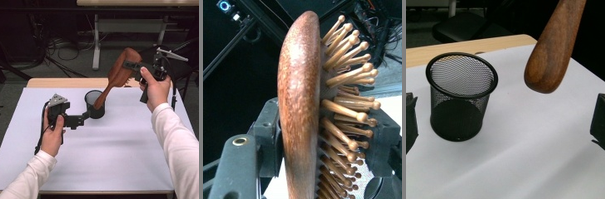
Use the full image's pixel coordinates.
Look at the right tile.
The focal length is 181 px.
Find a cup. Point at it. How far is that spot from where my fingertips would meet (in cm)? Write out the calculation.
Where the fingertips would meet: at (508, 102), depth ≈ 11.2 cm
Cup: at (462, 99), depth ≈ 20.2 cm
Ahead = object depth − fingertip depth = 20.2 − 11.2 = 9.0 cm
Right of the fingertips ≈ -4.4 cm
Down from the fingertips ≈ -0.2 cm
Straight-line distance = √(ahead² + right² + down²) = √(9.0² + (-4.4)² + (-0.2)²) = 10.0 cm
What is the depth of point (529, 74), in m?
0.140
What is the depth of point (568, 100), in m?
0.396
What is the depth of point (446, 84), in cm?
28.4
